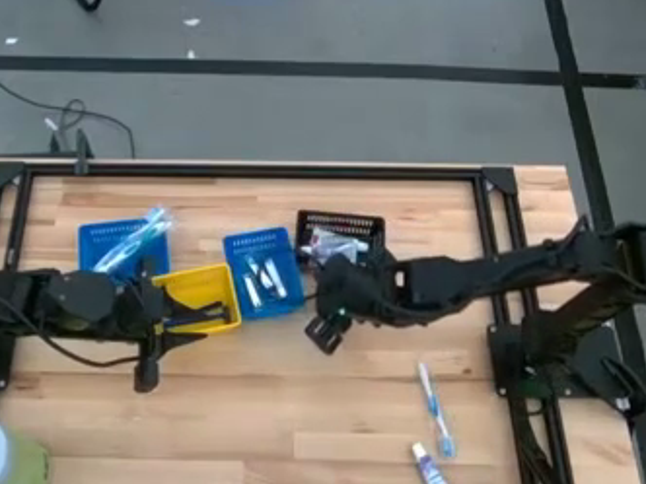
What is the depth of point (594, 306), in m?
0.780
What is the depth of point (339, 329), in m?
0.920
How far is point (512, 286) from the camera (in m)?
0.729
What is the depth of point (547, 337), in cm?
88.6
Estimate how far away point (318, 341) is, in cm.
91.0
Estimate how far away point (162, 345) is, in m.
0.808
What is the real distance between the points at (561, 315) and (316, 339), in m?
0.340
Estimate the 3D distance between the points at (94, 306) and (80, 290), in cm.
2.4
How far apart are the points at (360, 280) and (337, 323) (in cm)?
14.7
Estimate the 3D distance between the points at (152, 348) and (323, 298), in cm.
23.4
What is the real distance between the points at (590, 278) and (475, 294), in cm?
12.6
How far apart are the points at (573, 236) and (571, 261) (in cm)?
3.0
